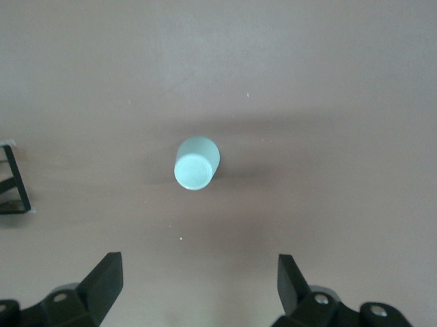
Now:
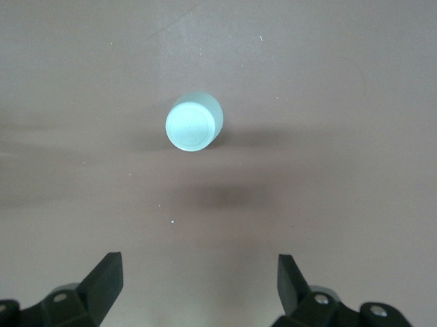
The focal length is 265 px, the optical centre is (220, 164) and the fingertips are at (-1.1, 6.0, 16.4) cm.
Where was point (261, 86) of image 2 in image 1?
[249, 131]
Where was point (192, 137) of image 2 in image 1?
[194, 179]
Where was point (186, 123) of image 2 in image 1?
[189, 169]
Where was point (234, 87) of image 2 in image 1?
[228, 132]
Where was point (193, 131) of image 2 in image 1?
[195, 175]
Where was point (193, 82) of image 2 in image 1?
[195, 129]
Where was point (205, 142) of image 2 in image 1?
[205, 182]
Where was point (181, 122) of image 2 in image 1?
[185, 169]
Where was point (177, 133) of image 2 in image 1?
[183, 176]
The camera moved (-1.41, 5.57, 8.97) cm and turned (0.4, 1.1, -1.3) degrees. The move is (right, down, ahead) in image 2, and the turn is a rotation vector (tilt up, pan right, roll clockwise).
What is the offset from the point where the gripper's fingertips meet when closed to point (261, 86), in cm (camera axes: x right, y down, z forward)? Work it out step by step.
Same point in image 1: (249, 131)
Lens distortion: small
Without the rotation = (249, 131) rotated by (-0.4, -1.1, 1.3) degrees = (245, 134)
Disparity in y = 134 − 86 = 48 px
Pixels from centre = 134 − 164 = -30 px
Depth = (focal length × move down − pixels from centre × move ahead) ÷ disparity = (265 × 5.57 − (-30) × 8.97) ÷ 48 = (1476.05 − (-269.1)) ÷ 48 = 1745.15 ÷ 48 = 36.4 cm
Right of the camera ≈ 5.7 cm
Down from the camera ≈ -10.9 cm
Offset = (right, down, depth) − fingertips = (5.7, -10.9, 36.4) − (-1.1, 6.0, 16.4) = (6.8, -16.9, 20.0) cm
Would closing now pinch that exact spot? no
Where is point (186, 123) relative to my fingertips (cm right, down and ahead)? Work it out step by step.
Same point in image 1: (189, 169)
Lens distortion: small
Without the rotation = (189, 169) rotated by (-0.4, -1.1, 1.3) degrees = (184, 170)
Disparity in y = 170 − 123 = 47 px
Pixels from centre = 170 − 164 = 6 px
Depth = (focal length × move down − pixels from centre × move ahead) ÷ disparity = (265 × 5.57 − 6 × 8.97) ÷ 47 = (1476.05 − 53.82) ÷ 47 = 1422.23 ÷ 47 = 30.3 cm
Right of the camera = (x − centre x) × depth ÷ focal length = (186 − 220) × 30.3 ÷ 265 = -3.9 cm
Down from the camera = (y − centre y) × depth ÷ focal length = (123 − 164) × 30.3 ÷ 265 = -4.7 cm
Offset = (right, down, depth) − fingertips = (-3.9, -4.7, 30.3) − (-1.1, 6.0, 16.4) = (-2.8, -10.7, 13.9) cm
Would closing now pinch that exact spot? no
